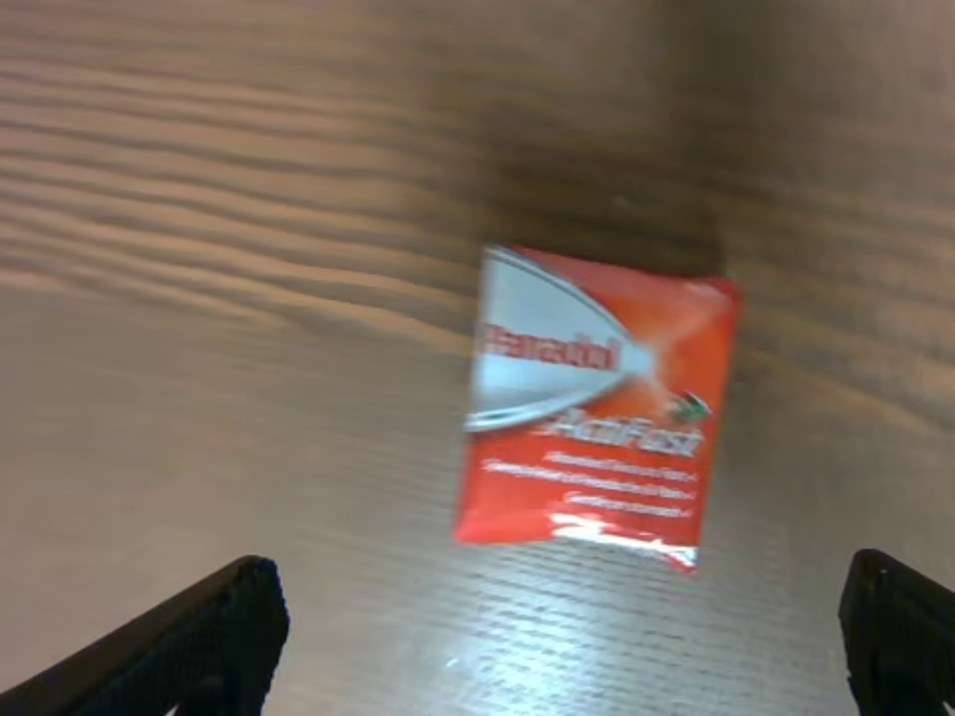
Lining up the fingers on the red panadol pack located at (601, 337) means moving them 0.6 inches right and 0.0 inches up.
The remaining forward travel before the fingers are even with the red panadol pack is 3.6 inches.
